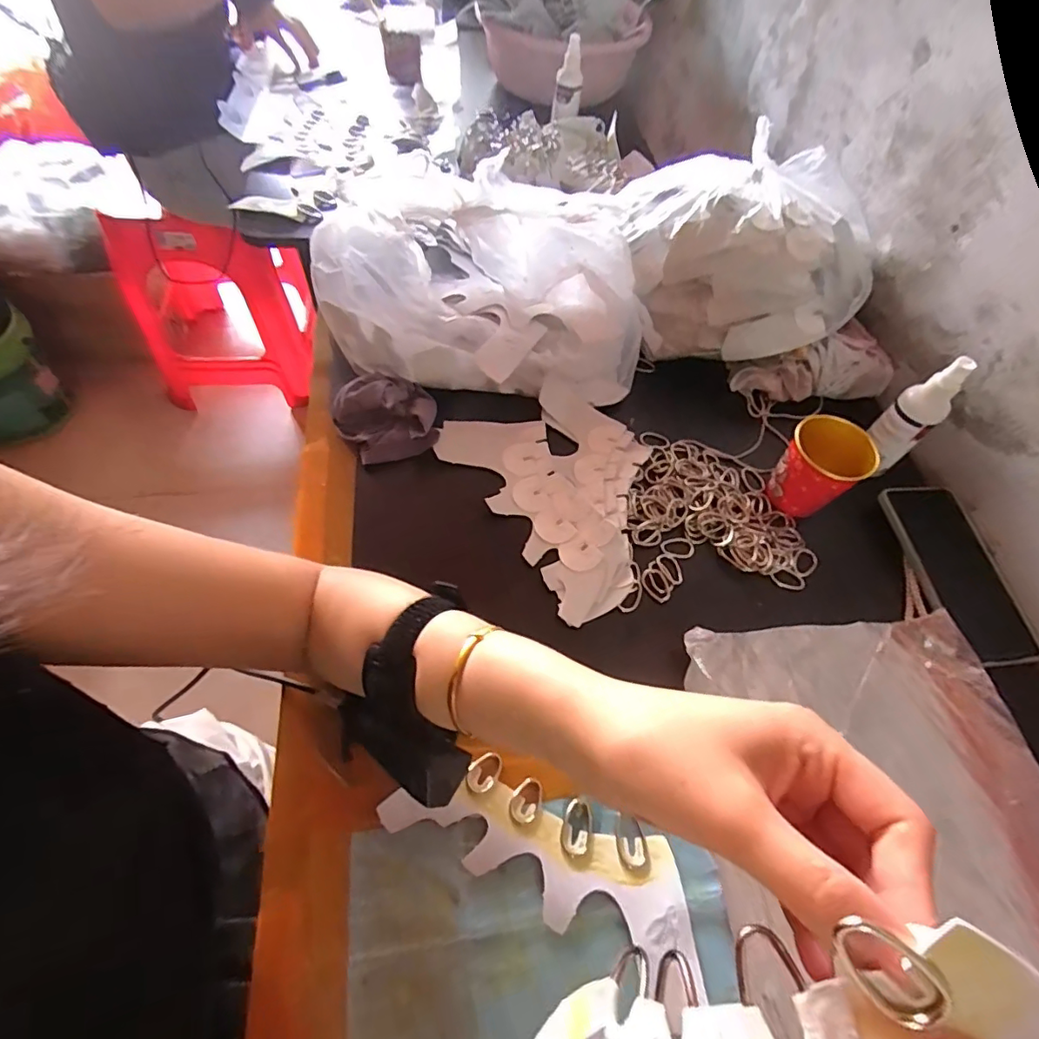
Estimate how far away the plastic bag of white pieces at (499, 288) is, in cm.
53.2
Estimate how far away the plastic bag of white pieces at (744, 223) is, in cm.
55.6
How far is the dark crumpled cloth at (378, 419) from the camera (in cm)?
49.8
